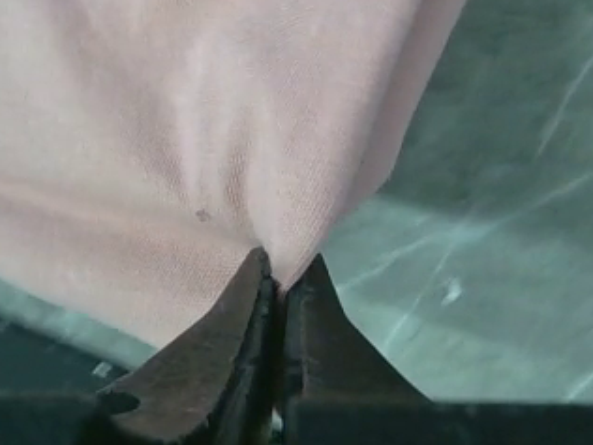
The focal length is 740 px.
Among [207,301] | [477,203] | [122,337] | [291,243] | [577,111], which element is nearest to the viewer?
[291,243]

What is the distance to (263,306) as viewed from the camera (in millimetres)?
109

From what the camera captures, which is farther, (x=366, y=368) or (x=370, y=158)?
(x=370, y=158)

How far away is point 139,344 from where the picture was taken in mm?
284

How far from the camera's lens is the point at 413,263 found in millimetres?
220

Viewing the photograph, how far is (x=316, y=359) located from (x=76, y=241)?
0.10 metres

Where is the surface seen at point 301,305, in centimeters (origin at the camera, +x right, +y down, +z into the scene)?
(0.1, 1.2, 11.0)

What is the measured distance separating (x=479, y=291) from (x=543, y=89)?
0.203 ft

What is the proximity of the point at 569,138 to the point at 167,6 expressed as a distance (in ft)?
0.35

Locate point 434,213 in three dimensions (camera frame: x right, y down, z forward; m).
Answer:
(0.040, -0.003, 0.211)

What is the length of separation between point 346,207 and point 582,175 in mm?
82

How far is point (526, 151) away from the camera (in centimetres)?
19.3

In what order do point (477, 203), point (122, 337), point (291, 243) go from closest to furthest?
point (291, 243) → point (477, 203) → point (122, 337)

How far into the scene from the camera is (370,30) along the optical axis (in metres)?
0.14

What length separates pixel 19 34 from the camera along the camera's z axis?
17.7 cm

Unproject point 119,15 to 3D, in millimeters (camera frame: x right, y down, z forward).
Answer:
(-41, -48, 170)

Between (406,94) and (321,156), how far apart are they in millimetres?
27

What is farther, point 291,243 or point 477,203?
point 477,203

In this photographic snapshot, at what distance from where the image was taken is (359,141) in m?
0.14

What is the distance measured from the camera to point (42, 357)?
1.009ft

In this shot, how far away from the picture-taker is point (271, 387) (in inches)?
3.19

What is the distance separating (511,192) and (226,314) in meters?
0.12

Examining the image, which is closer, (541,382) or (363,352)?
(363,352)
